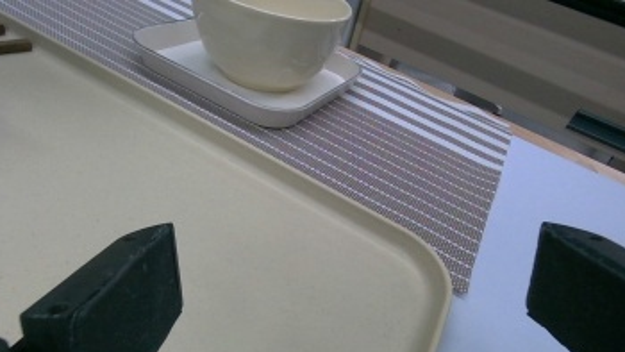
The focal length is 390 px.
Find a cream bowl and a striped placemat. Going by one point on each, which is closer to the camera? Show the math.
Cream bowl: pixel (270, 40), depth ≈ 25.4 cm
Striped placemat: pixel (399, 147), depth ≈ 29.7 cm
Compare the depths: 25.4 < 29.7
Closer: cream bowl
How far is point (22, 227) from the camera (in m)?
0.16
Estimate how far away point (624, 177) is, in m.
0.42
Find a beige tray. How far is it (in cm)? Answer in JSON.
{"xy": [81, 161], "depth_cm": 19.8}
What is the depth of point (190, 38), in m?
0.34
